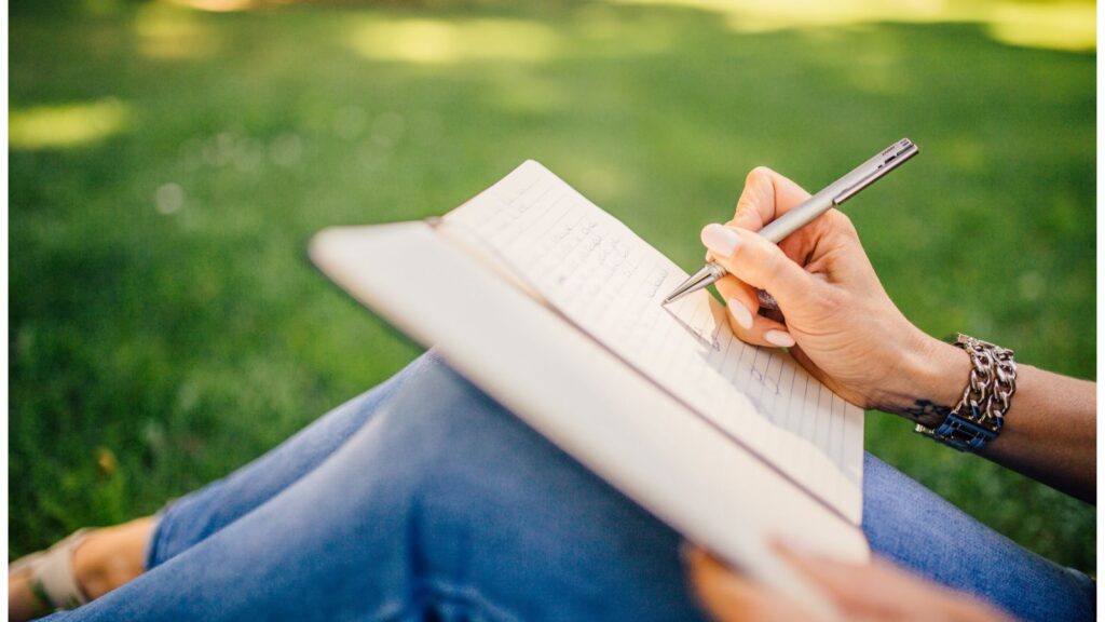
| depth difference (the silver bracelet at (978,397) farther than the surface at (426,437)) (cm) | 7 |
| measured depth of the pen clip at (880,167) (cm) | 44 |
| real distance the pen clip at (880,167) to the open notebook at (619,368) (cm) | 18 |
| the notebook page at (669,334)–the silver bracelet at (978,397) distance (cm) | 14 |
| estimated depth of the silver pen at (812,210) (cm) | 45 |
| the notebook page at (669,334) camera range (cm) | 38 |
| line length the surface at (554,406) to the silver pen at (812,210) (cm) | 19 |
